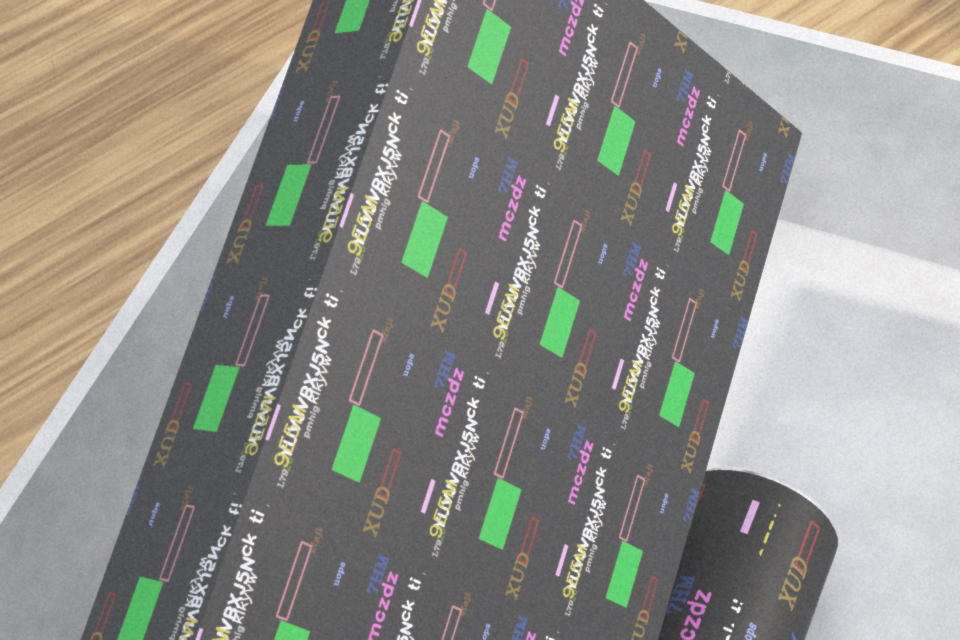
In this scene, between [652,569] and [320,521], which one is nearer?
[320,521]

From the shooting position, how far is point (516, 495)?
593mm

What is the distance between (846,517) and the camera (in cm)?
77.8

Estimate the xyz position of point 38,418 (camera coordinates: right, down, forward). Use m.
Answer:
(-0.199, 0.044, 0.835)

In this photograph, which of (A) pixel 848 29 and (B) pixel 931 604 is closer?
(B) pixel 931 604

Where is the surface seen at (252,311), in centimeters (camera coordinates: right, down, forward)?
(-6.7, -0.3, 54.9)

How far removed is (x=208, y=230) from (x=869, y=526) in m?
0.299

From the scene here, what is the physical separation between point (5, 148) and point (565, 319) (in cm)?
43.4

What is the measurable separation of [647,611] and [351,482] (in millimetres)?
145

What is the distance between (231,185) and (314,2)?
0.179 m

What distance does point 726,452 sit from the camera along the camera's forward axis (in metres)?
0.800

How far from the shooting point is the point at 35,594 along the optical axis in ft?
2.301

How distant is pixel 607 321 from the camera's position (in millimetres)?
620

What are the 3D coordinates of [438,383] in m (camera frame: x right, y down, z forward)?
(-0.013, 0.019, 0.567)

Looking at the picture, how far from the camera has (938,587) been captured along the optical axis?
2.481ft

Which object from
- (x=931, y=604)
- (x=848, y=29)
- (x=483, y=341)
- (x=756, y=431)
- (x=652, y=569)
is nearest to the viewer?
(x=483, y=341)

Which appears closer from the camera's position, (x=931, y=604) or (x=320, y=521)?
(x=320, y=521)

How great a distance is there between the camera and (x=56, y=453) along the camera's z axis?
684 mm

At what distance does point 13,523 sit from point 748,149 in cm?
29.7

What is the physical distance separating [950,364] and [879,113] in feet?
0.384

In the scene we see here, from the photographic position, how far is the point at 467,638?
0.580 meters

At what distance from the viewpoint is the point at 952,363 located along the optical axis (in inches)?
32.37

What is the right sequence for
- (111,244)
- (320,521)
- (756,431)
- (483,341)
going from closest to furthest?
(320,521)
(483,341)
(756,431)
(111,244)
